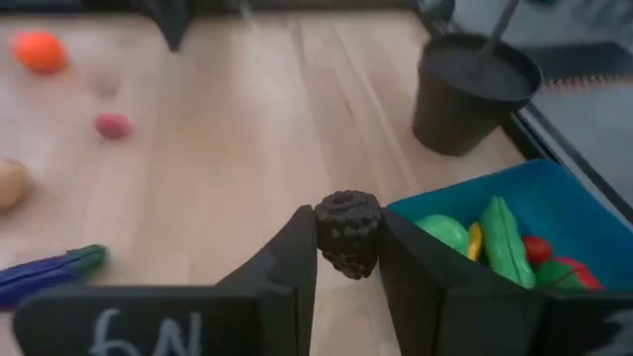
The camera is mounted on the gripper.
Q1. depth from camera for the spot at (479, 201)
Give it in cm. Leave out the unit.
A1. 30.1

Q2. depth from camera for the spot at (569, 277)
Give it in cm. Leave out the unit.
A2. 25.1

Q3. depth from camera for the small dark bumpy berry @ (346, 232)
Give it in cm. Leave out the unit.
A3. 10.3

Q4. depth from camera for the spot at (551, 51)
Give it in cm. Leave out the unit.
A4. 231.1

